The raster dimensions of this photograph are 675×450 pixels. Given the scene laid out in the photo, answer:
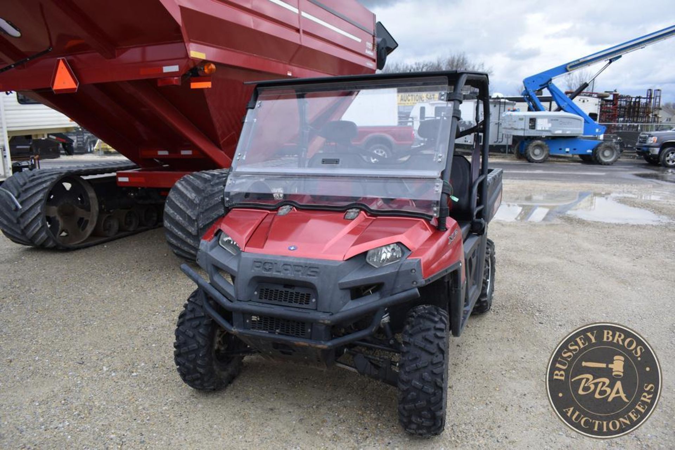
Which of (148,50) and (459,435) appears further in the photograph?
(148,50)

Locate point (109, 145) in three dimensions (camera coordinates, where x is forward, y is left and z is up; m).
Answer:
(6.63, 2.92, 1.01)

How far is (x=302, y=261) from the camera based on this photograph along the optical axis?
8.60ft

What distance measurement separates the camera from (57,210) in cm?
636

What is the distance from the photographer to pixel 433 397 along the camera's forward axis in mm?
2621

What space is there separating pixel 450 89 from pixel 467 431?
199cm

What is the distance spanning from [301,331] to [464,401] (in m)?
1.27

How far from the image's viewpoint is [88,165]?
6957mm

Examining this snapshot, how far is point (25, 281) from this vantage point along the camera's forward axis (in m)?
5.42

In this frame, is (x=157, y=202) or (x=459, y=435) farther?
(x=157, y=202)

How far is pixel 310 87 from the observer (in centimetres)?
341

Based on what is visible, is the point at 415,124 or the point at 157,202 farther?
the point at 157,202

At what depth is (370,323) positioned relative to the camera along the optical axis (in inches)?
110

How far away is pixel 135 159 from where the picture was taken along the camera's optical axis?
678 cm

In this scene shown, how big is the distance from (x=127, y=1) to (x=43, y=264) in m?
3.33

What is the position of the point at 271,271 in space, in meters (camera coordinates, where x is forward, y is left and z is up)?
(2.63, 0.33, -0.23)

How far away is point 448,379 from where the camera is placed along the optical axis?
3.42m

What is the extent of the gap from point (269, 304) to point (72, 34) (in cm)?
363

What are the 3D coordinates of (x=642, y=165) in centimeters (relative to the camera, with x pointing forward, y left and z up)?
(1845, -1087, 211)

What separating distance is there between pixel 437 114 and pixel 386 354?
69.6 inches

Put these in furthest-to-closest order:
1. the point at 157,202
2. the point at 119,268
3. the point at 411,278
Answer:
the point at 157,202 → the point at 119,268 → the point at 411,278

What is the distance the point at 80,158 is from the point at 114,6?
20.9 metres

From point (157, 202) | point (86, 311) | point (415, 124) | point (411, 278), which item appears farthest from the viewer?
point (157, 202)
